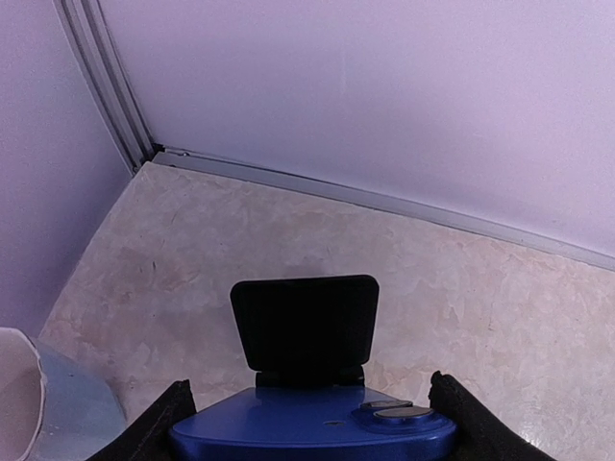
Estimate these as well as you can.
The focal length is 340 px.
Is it more than 10cm from the camera to the surface at (533, 126)?
[A] Yes
[B] No
Answer:
A
Is it more than 40cm from the camera to the surface at (331, 47)?
[A] Yes
[B] No
Answer:
B
Is it more than 10cm from the camera to the surface at (197, 188)?
[A] Yes
[B] No
Answer:
A
Is it more than 50cm from the camera to the surface at (122, 136)?
[A] No
[B] Yes
Answer:
A
